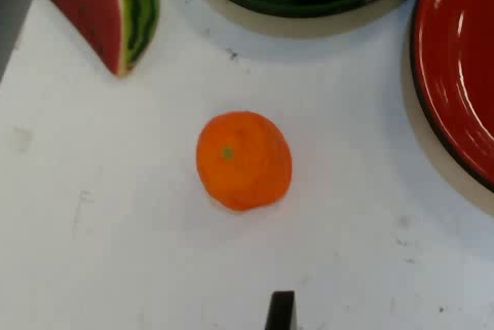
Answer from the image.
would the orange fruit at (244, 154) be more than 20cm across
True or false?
False.
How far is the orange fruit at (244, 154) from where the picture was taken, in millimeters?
393mm.
